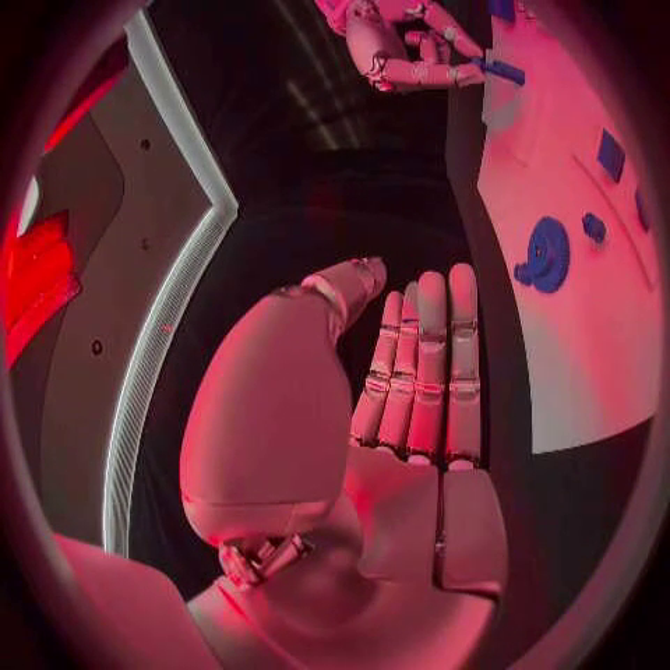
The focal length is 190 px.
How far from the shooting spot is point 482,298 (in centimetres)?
32.2

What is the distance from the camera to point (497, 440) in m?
0.22
